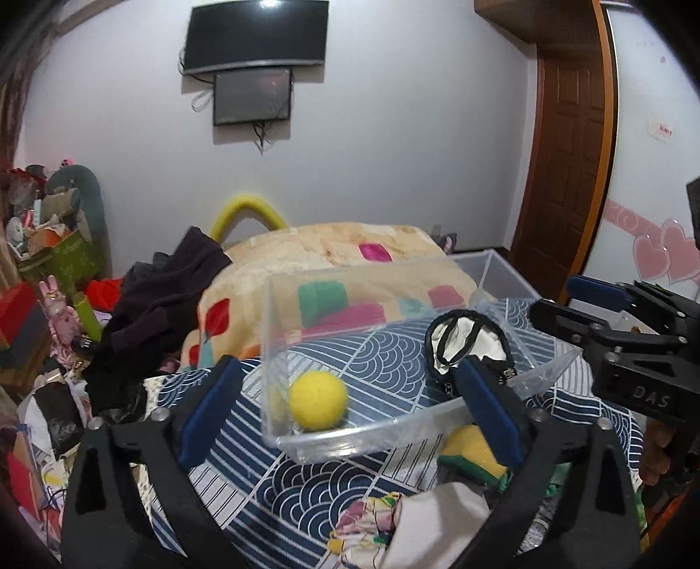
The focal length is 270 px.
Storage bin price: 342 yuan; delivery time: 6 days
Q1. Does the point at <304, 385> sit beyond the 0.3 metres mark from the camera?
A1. nope

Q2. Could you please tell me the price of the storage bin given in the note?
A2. 342 yuan

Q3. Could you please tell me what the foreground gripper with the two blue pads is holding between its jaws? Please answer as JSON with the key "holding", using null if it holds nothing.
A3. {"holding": null}

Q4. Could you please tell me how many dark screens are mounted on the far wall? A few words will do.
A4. Two screens

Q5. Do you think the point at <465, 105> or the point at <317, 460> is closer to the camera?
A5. point at <317, 460>

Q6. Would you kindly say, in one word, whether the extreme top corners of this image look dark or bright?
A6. Dark

